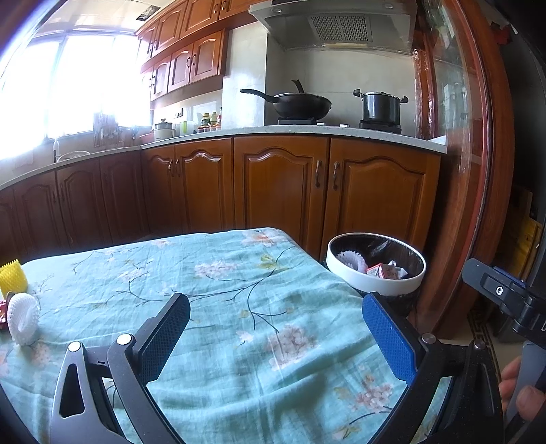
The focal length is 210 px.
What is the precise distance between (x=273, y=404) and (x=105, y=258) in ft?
1.44

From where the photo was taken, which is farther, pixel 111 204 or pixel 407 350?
pixel 111 204

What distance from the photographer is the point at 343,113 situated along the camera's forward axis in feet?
3.75

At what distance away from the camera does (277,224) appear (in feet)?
3.22

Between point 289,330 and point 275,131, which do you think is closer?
point 289,330

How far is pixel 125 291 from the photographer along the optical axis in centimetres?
27.2

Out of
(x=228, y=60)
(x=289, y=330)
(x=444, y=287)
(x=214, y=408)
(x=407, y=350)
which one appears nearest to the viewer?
(x=407, y=350)

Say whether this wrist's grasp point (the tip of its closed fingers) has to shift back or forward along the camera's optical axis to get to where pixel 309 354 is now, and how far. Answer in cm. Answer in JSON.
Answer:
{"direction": "forward", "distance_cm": 6.4}

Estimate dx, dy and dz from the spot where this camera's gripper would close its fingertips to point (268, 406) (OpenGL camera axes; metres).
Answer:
(-0.007, -0.112, -0.005)

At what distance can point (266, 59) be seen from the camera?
96.7 cm

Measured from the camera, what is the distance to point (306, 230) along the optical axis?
92.5 centimetres

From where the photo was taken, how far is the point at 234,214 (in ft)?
3.51

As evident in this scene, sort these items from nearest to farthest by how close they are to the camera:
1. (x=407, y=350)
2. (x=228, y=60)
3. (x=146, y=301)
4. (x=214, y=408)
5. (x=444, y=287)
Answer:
(x=407, y=350), (x=214, y=408), (x=146, y=301), (x=444, y=287), (x=228, y=60)

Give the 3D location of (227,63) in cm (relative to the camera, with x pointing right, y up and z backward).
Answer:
(-33.6, 116.2, -106.4)

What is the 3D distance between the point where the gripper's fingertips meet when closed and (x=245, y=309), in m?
0.16

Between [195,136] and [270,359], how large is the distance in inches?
44.84

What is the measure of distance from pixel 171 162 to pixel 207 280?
1.11 meters

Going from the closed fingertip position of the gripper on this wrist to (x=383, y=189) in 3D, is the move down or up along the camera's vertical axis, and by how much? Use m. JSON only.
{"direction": "up", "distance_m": 0.203}

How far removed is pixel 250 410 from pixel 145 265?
329mm

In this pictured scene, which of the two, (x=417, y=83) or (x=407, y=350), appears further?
(x=417, y=83)

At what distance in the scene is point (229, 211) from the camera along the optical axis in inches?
42.34

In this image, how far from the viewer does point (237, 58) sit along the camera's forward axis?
1.02m

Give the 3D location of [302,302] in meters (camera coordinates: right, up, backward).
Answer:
(0.035, -0.094, -0.278)

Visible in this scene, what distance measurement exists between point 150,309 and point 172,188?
115.7 cm

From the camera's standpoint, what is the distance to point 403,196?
699 millimetres

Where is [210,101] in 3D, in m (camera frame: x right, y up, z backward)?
(-0.560, 1.125, -1.488)

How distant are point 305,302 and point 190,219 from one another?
3.681ft
